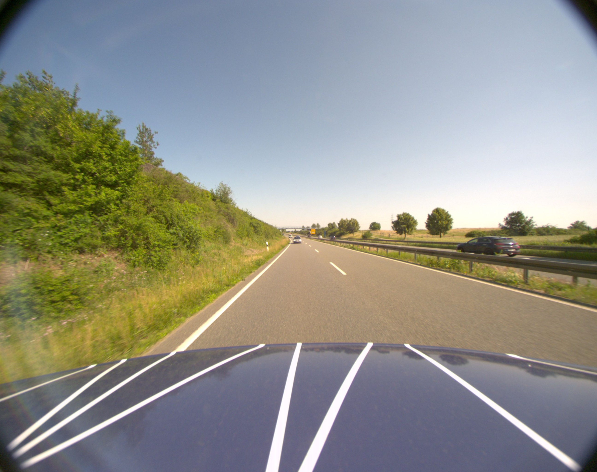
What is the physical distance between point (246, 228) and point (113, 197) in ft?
62.7

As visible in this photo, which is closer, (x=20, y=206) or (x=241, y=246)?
(x=20, y=206)

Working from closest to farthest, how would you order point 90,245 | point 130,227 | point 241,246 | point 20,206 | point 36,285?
point 36,285, point 20,206, point 90,245, point 130,227, point 241,246

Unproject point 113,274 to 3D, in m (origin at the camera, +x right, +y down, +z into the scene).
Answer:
(-5.79, 1.14, 6.54)

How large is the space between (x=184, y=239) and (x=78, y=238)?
444 centimetres

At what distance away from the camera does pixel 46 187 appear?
19.3 feet

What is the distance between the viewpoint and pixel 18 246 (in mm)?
5008

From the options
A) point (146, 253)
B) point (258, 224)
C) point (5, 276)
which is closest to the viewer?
point (5, 276)

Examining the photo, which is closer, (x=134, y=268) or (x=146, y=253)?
(x=134, y=268)

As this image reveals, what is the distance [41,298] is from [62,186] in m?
3.90

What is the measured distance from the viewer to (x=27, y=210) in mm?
5108

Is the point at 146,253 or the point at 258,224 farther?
the point at 258,224

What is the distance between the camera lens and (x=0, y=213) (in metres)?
4.92

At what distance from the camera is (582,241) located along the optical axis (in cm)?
3011

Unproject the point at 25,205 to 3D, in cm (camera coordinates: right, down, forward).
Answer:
(-744, -90, 568)

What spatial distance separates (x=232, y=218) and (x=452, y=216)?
189 ft

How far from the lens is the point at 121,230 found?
25.2 feet

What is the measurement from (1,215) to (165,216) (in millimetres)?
4674

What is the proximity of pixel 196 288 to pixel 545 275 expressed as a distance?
9.39 metres

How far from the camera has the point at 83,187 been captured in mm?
6994

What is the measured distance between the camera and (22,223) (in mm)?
5322

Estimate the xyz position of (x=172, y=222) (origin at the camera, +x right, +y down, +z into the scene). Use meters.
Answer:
(-6.34, -0.79, 10.43)

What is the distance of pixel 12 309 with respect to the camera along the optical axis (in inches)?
148
